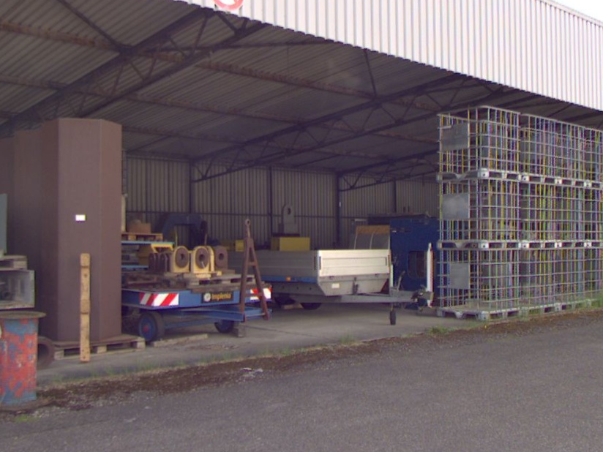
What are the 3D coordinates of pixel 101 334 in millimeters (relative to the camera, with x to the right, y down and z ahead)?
(-2343, 1221, 8341)

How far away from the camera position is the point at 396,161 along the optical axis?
28342 millimetres

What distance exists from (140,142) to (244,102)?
16.8ft

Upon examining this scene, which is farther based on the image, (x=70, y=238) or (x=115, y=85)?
(x=115, y=85)

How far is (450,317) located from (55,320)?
6.59 m

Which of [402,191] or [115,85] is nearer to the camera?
[115,85]

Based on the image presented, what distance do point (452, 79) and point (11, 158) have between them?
475 inches

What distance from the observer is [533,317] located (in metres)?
12.4

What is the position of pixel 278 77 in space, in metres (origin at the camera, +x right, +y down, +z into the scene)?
(-0.55, -3.29, 16.78)

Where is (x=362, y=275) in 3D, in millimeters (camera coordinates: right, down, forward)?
(1016, 805, 12332)

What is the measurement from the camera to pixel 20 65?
14728 mm

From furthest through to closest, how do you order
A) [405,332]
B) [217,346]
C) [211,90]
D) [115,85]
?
[211,90] > [115,85] > [405,332] > [217,346]

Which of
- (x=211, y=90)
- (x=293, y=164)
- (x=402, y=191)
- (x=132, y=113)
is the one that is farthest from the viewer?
(x=402, y=191)

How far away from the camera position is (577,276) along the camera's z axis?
47.9 ft

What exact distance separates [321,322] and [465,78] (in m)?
9.73

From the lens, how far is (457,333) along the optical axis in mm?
10536

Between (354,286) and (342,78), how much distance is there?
7.24 metres

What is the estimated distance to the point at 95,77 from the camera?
1502 centimetres

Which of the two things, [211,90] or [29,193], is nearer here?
[29,193]

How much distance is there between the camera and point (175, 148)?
79.3ft

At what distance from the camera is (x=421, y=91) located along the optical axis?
18268 millimetres

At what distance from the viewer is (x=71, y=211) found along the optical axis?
27.0 ft

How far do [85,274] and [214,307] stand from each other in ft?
5.91
